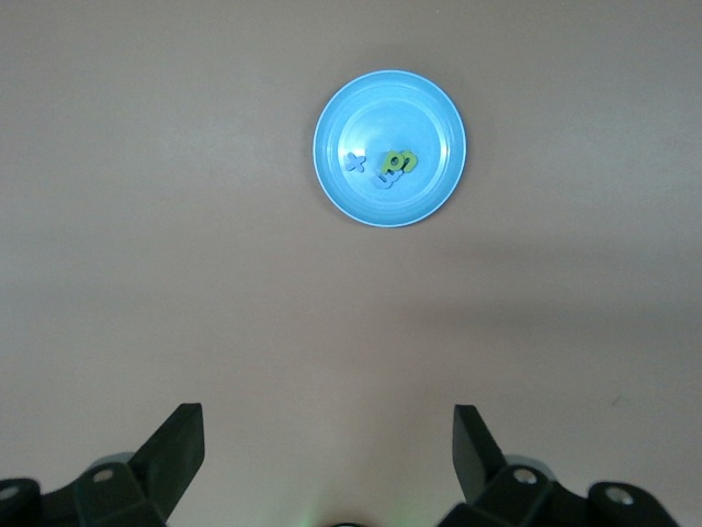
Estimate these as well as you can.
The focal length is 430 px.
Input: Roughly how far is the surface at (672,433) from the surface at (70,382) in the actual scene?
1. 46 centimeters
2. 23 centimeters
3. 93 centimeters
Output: 3
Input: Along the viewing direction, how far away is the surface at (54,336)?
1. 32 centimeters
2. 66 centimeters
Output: 2
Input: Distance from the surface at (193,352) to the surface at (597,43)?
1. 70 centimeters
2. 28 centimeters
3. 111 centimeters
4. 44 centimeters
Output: 1
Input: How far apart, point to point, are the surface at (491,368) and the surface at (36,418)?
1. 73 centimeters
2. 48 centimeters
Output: 1
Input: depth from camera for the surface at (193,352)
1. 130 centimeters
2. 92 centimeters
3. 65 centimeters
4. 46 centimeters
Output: 3
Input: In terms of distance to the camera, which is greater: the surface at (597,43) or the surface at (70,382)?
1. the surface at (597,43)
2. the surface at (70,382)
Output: 2
